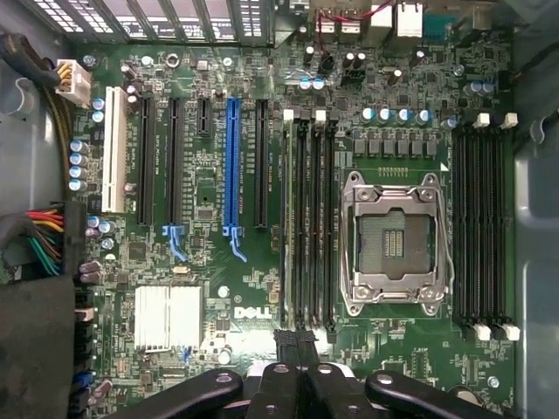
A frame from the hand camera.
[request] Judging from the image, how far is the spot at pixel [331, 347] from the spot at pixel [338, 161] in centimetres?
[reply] Somewhere around 13.6 centimeters.
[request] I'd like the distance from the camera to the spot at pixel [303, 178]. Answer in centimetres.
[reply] Close to 25.1 centimeters.
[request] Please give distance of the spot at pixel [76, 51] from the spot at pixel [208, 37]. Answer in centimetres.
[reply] I get 10.0 centimeters.
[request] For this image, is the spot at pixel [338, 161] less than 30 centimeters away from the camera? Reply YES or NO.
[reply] YES
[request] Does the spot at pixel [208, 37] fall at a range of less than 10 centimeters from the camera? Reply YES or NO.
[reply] NO
